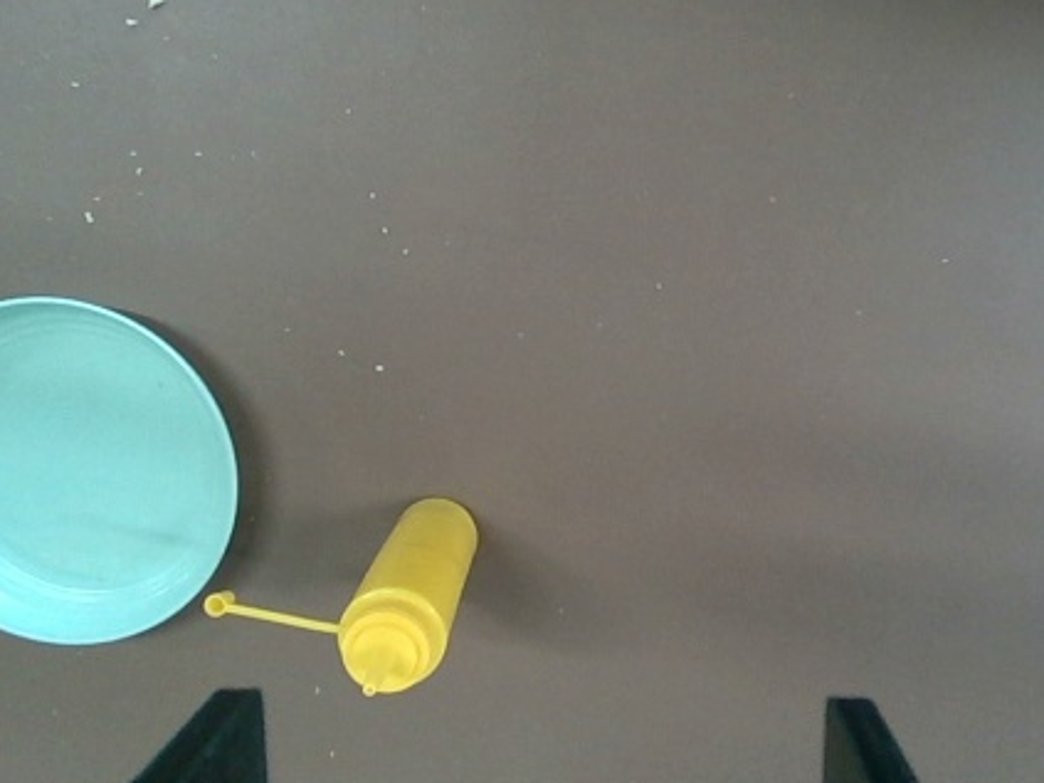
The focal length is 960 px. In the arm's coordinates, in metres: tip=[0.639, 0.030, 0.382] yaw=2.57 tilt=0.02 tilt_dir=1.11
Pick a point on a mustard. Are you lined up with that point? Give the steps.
Mustard: at (413, 589)
Where the gripper would land: (588, 381)
Error right in the image ≈ -0.079 m
Error up in the image ≈ -0.076 m
Image right, in the arm's axes = (cos(yaw), sin(yaw)) = (cos(2.57), sin(2.57)) = (-0.841, 0.541)
Image up, in the arm's axes = (-sin(yaw), cos(yaw)) = (-0.541, -0.841)
Move = error right × image right + error up × image up = -0.079 × (-0.841, 0.541) + (-0.076) × (-0.541, -0.841) = (0.108, 0.021) m
Target = tip + move = (0.639, 0.030) + (0.108, 0.021) = (0.747, 0.051) m
Distance to move = √(0.108² + 0.021²) = 0.110 m
Lined up (within 0.02 m)? 0.110 ≥ 0.02, so no
